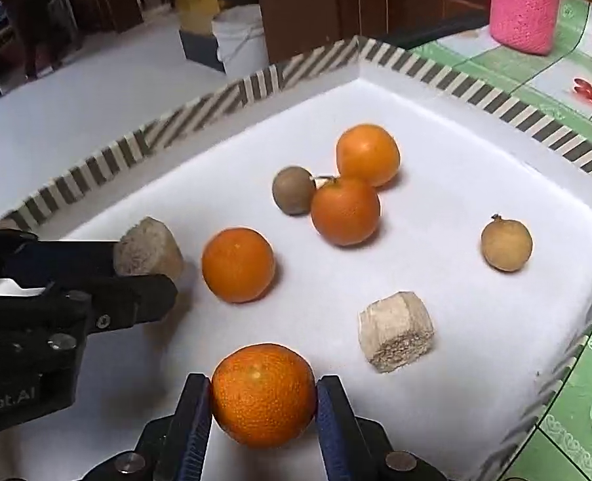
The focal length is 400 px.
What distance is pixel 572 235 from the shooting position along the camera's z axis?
182 mm

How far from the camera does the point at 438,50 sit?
0.342m

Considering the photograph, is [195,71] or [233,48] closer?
[233,48]

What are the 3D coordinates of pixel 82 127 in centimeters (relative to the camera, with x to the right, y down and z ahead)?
(-109.3, -61.9, 184.5)

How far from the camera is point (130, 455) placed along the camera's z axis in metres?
0.069

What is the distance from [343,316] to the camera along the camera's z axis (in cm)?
16.2

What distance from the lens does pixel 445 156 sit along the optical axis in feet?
0.749

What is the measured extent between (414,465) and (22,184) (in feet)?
6.621

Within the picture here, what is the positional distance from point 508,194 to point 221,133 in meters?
0.175

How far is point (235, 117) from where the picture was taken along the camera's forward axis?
24.6 centimetres

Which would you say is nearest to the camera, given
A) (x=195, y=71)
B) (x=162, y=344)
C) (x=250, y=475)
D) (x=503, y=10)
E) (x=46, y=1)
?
(x=250, y=475)

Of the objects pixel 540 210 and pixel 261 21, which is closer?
pixel 540 210

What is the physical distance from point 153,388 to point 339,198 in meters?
0.109

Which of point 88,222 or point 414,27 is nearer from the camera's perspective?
point 88,222

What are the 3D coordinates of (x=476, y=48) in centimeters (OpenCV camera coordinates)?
(18.9, -20.1, 35.4)

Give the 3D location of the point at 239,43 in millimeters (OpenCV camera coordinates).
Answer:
(-237, -908, 1683)

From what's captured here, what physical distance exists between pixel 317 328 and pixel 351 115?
16.1 centimetres

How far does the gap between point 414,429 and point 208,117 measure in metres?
0.198

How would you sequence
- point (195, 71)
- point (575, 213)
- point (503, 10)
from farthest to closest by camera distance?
1. point (195, 71)
2. point (503, 10)
3. point (575, 213)

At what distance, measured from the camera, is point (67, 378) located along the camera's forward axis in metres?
0.084

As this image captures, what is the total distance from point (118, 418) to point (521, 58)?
45.6 centimetres

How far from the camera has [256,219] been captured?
7.96 inches

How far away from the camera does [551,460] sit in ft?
0.374
